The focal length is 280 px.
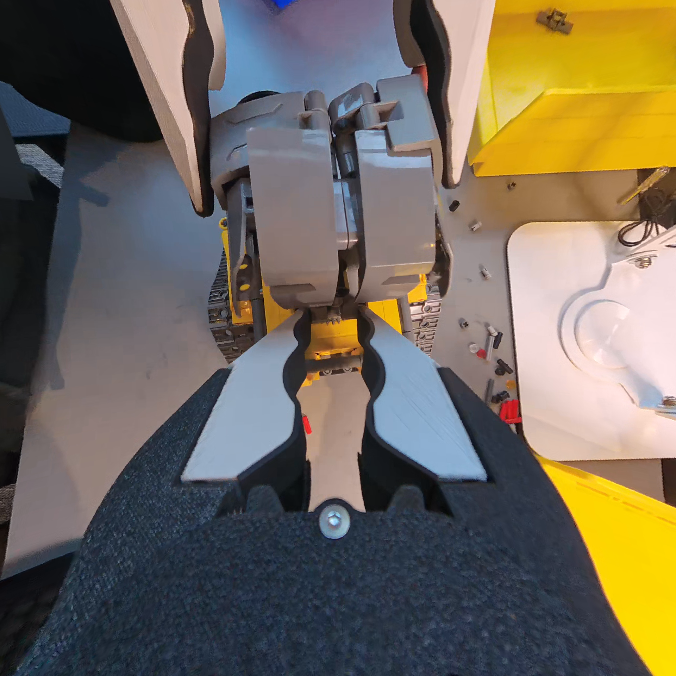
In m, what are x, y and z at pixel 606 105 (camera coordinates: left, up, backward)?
(-0.189, 0.163, -0.199)

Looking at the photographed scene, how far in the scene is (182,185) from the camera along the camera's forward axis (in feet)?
0.923

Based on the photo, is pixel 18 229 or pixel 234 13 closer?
pixel 18 229

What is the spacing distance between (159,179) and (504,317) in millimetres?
364

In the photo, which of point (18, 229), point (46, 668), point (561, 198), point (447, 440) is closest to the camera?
point (46, 668)

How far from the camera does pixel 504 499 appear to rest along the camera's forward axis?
2.32 inches

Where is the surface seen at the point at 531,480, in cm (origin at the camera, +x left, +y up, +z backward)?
(-4.3, -3.1, -6.2)

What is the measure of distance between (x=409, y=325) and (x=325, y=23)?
0.364 metres

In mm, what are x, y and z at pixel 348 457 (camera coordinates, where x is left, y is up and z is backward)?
(-10, -108, -257)

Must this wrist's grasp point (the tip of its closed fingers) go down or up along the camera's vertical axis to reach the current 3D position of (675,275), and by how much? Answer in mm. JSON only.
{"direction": "up", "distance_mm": 46}

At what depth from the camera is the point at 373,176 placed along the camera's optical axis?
0.284 feet

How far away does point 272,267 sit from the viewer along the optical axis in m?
0.088

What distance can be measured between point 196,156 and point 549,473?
0.253 m

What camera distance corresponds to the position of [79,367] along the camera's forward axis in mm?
261

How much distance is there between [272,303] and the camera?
153 mm

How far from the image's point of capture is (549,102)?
0.193 metres

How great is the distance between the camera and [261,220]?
0.085 meters

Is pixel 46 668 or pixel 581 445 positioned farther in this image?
pixel 581 445

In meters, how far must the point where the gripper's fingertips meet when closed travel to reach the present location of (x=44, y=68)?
0.356

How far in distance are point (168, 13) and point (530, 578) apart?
0.500 ft

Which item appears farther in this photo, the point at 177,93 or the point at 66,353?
the point at 66,353

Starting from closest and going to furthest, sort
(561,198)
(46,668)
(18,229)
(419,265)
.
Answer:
(46,668) → (419,265) → (18,229) → (561,198)

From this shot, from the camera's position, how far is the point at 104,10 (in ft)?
0.727

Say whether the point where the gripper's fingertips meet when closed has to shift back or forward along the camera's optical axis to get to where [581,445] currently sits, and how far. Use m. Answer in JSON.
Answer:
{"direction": "forward", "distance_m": 0.106}

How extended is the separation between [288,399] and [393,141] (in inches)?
3.27

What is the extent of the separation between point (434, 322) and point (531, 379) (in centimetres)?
13.8

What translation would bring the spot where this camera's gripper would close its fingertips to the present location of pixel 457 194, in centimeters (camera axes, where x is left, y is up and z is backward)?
(-12.1, 13.0, -13.3)
